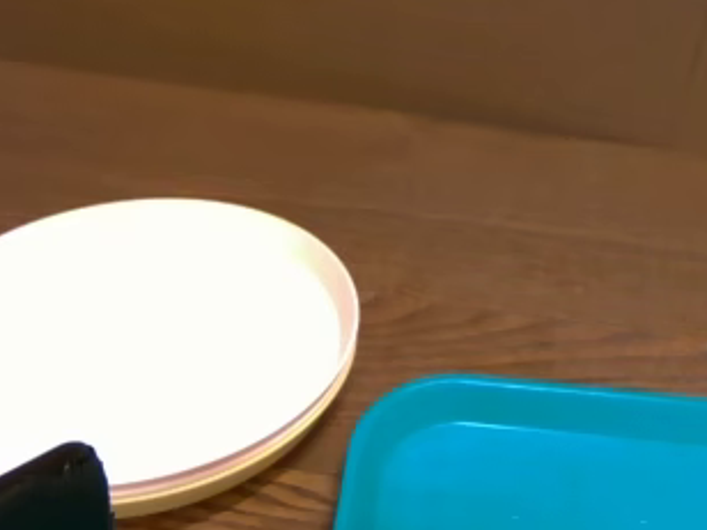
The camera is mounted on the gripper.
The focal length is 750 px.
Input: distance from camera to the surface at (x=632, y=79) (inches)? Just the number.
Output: 22.2
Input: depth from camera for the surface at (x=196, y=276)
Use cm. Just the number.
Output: 40.8
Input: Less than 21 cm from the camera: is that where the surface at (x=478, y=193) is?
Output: no
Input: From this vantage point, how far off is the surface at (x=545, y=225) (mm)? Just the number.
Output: 474
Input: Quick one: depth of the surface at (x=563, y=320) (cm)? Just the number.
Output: 39.5
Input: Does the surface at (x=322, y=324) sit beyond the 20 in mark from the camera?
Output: no
